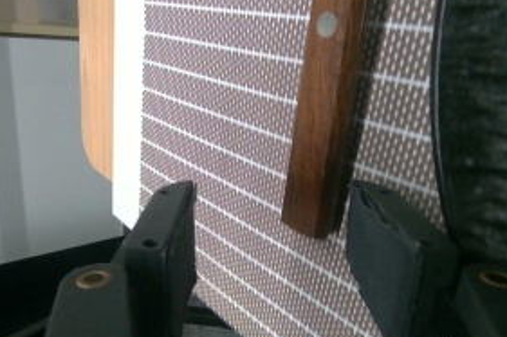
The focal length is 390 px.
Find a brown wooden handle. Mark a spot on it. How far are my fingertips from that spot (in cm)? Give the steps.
Where the fingertips would meet: pixel (266, 217), depth ≈ 11.4 cm
Brown wooden handle: pixel (338, 15), depth ≈ 9.7 cm
Ahead = object depth - fingertip depth = 9.7 - 11.4 = -1.7 cm
Right of the fingertips ≈ 1.7 cm
Down from the fingertips ≈ -5.1 cm
Straight-line distance = sqrt(ahead^2 + right^2 + down^2) = sqrt((-1.7)^2 + 1.7^2 + (-5.1)^2) = 5.6 cm
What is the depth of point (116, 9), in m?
0.20
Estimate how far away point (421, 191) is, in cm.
10.2
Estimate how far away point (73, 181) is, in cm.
123.3
